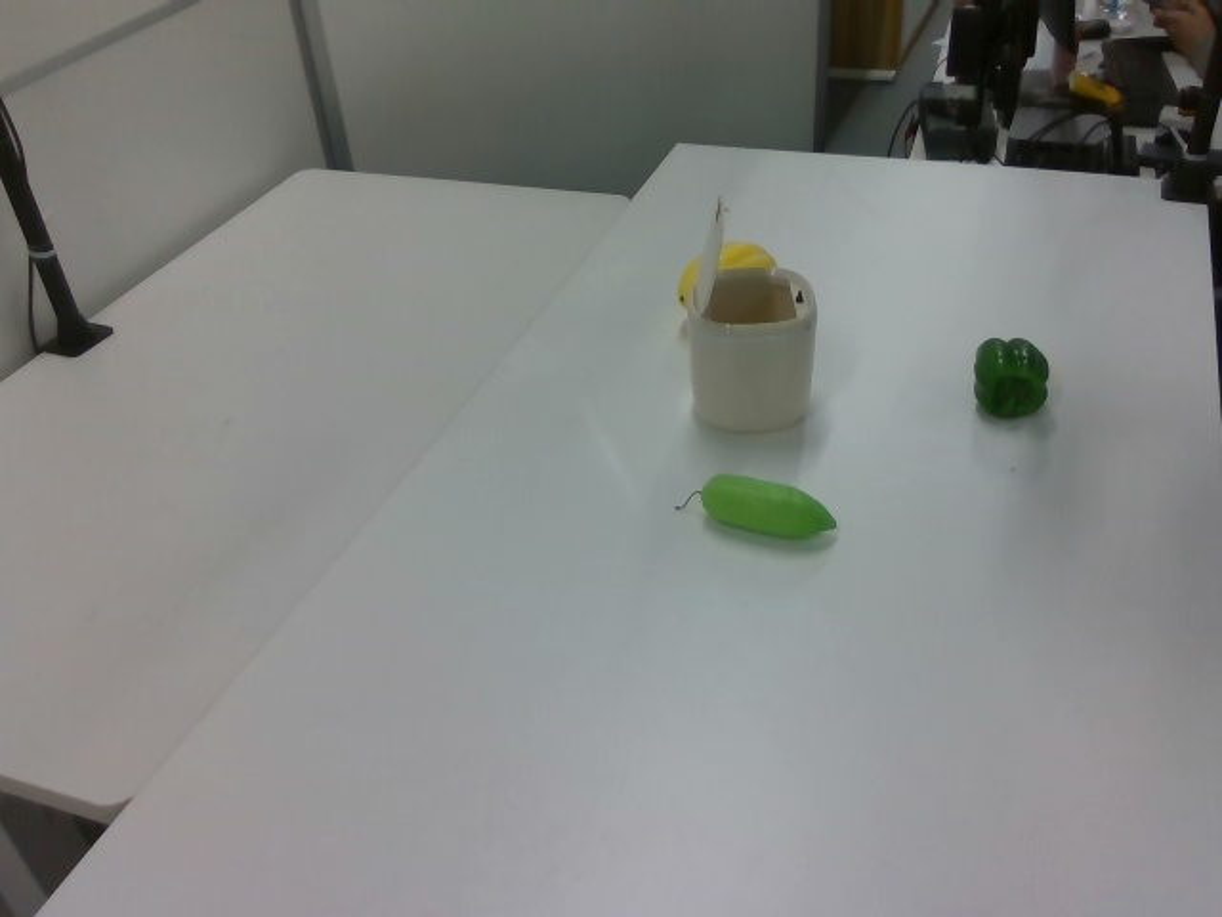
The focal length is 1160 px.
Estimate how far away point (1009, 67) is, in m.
1.107
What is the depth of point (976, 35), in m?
1.003
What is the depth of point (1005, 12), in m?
1.033
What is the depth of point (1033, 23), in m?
1.096
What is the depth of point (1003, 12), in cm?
103.4
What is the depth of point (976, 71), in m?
1.017
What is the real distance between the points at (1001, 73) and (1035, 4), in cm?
6.6
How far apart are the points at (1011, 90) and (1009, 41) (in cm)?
6.1
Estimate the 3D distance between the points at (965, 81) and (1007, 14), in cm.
6.8
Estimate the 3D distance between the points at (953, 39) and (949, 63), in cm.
2.1
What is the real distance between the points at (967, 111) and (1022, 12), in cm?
10.2
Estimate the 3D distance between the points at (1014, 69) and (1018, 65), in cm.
0.5
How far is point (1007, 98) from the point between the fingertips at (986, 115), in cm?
4.4
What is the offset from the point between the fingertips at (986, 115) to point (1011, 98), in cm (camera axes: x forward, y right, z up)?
2.2, 3.1, 2.3
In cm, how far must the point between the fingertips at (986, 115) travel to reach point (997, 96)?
4.4
